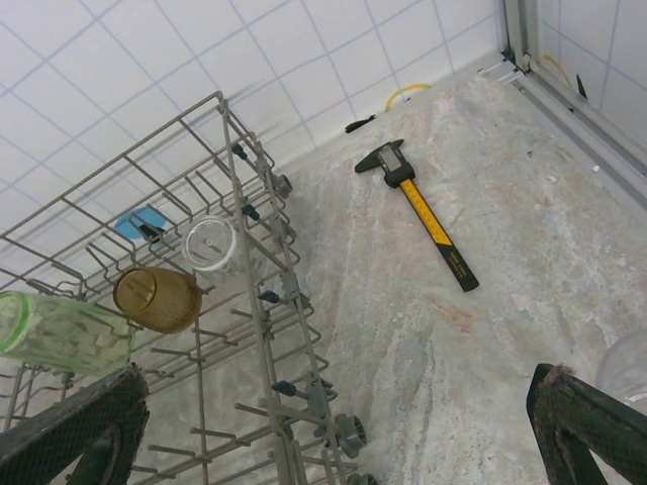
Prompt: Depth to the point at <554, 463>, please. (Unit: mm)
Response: 83 millimeters.

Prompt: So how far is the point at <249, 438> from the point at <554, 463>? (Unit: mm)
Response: 361 millimeters.

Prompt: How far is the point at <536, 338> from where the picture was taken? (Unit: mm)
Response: 331 millimeters.

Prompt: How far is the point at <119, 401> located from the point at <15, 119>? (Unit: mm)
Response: 564 millimeters.

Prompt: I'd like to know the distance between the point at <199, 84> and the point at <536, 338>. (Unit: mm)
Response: 478 millimeters.

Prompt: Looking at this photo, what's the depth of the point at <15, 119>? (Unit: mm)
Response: 489 millimeters.

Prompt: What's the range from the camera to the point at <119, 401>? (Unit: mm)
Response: 84 millimeters.

